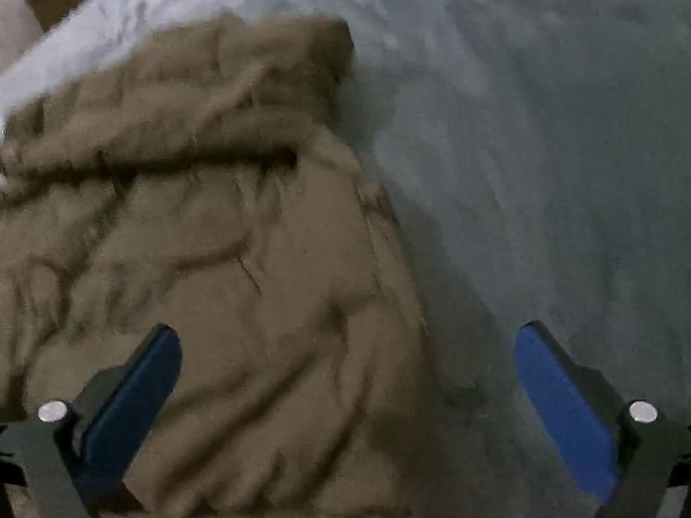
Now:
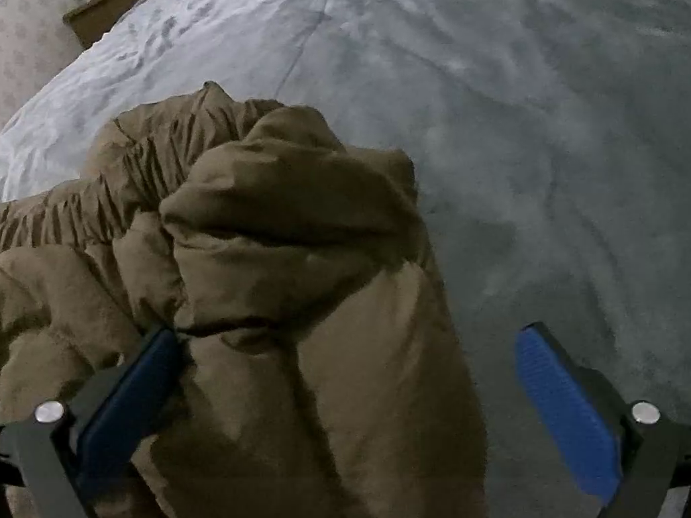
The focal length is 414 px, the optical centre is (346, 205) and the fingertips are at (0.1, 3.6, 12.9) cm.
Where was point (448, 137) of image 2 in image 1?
[382, 105]
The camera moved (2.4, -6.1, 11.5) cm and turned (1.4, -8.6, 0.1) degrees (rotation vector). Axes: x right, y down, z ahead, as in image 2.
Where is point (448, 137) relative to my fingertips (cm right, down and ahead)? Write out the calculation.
In image 1: (382, 105)
Lens distortion: too large to triangulate
Depth by eye ≈ 31.6 cm
Right of the camera ≈ 8.0 cm
Down from the camera ≈ -5.3 cm
Offset = (right, down, depth) - fingertips = (8.0, -5.3, 31.6) - (0.1, 3.6, 12.9) = (7.9, -8.9, 18.7) cm
Between the fingers? no
